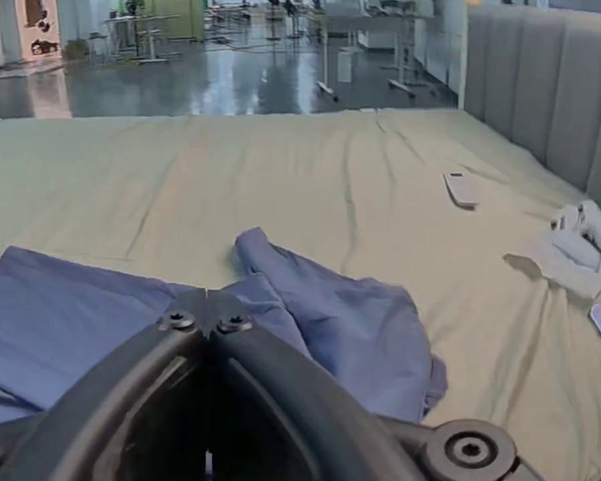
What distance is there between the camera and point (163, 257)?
1.780 ft

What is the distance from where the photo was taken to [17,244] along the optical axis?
1.696ft

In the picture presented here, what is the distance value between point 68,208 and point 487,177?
0.86m

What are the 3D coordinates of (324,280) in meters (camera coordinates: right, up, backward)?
(0.032, -0.053, -0.512)

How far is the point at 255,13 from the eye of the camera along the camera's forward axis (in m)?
6.11

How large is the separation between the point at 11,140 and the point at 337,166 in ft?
3.24

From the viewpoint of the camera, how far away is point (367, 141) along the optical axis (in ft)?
3.17

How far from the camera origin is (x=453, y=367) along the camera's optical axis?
409mm

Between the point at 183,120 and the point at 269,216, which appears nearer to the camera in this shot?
the point at 269,216

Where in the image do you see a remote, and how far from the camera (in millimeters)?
(461, 190), 733 millimeters

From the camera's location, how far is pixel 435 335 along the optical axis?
45.0cm

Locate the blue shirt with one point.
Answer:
[137,320]

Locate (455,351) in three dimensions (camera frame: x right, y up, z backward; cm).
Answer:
(18.2, -13.6, -42.8)

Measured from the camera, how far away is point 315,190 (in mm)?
743

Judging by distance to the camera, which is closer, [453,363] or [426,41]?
[453,363]

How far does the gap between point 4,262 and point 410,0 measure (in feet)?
13.31

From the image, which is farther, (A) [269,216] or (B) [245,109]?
(B) [245,109]

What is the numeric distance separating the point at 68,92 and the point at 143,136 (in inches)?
150.66

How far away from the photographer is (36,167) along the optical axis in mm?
764
